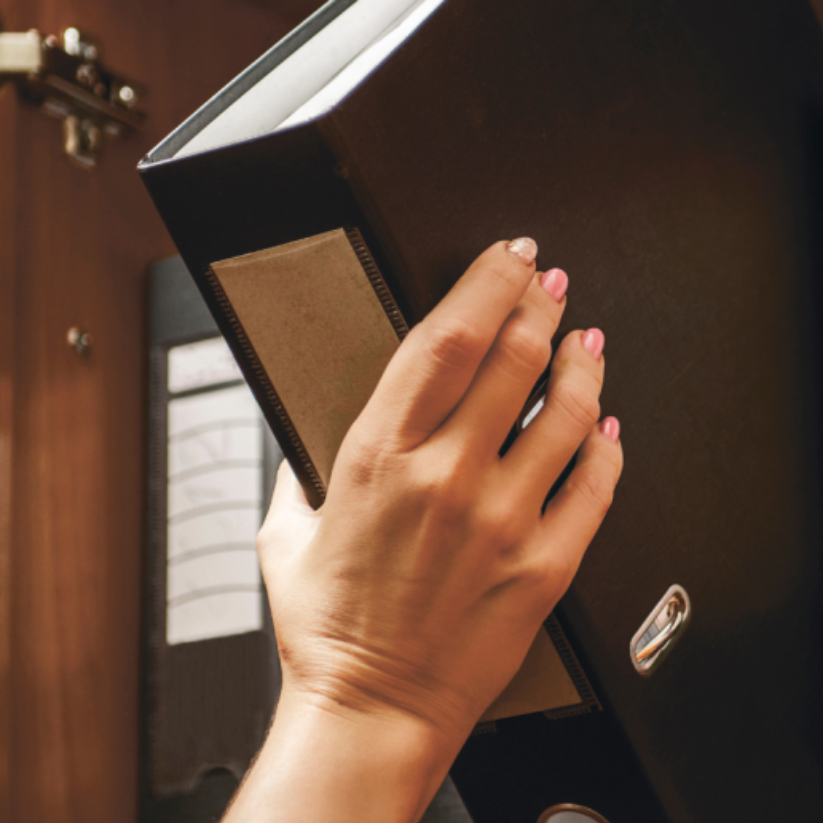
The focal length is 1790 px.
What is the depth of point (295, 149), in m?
0.53
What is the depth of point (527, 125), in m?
0.60
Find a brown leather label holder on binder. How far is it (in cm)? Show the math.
Pixel: (330, 381)
Opposite edges: (257, 254), (555, 715)
Apparent size = √((555 − 257)² + (715 − 254)²) = 549 px
Physical size ≈ 17.3 cm
Depth = focal length × physical size / apparent size = 1790 × 17.3 / 549 = 56.4 cm
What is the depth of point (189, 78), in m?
1.01
